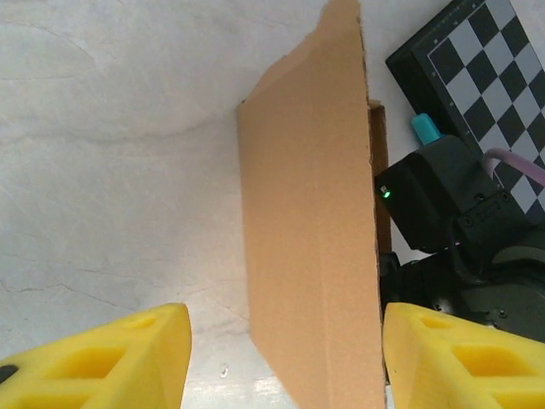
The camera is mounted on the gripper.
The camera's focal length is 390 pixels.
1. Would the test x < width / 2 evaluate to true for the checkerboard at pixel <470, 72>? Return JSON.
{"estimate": "no"}
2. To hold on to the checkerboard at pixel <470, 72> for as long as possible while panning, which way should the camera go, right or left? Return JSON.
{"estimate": "right"}
